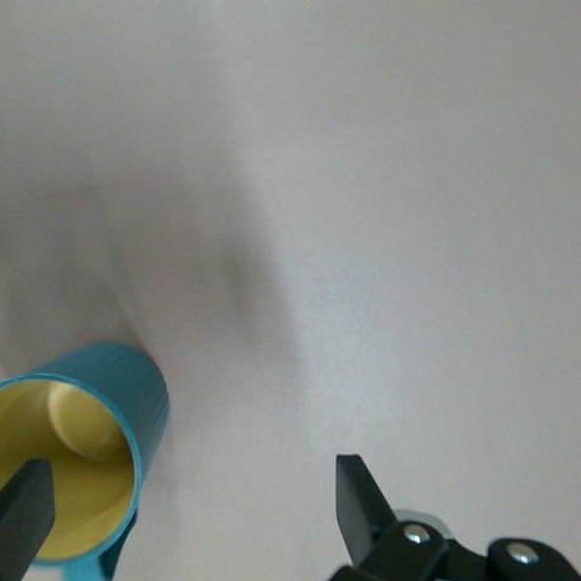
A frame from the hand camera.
> Tell me how to nudge the arm so it's aiming right at the cup near <134, 389>. A rough figure will do.
Jog 3 centimetres left and 0 centimetres up.
> How far forward must the end effector still travel before its fingertips draw even with the cup near <134, 389>? A rough figure will do.
7 centimetres from the fingertips.
